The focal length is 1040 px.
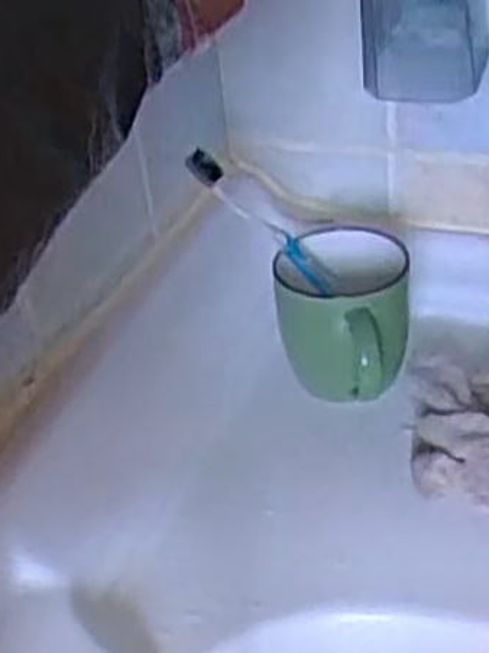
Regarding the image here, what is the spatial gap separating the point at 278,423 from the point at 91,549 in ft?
0.50

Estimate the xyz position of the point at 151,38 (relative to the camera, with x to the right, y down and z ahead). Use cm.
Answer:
(-3.0, -9.5, 36.7)

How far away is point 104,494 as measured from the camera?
0.59m

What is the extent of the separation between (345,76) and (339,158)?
6.4 cm

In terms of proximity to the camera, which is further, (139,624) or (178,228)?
(178,228)

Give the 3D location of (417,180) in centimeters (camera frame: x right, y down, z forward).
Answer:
(12.5, -10.5, 75.9)

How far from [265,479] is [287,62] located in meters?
0.29

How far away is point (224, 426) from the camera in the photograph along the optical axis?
64.3cm

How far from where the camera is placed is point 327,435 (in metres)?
0.66

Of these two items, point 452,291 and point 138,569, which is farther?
point 452,291

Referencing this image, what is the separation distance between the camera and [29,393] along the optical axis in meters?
0.59

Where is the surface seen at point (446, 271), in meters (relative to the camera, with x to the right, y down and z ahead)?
(0.148, -0.040, 0.760)

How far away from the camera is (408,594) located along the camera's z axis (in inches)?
21.98

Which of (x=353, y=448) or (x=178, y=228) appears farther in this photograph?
(x=178, y=228)

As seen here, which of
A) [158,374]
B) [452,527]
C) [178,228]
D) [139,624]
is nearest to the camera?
[139,624]

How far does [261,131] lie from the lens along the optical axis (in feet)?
2.53

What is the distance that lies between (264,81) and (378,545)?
0.34 m

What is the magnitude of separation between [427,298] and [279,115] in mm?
167

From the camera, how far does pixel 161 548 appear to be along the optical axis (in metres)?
0.57

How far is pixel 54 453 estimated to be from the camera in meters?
0.59

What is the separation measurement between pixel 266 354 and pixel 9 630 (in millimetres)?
256

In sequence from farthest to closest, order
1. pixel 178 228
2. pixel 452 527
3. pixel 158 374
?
1. pixel 178 228
2. pixel 158 374
3. pixel 452 527

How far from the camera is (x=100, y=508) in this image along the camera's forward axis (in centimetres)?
57.9
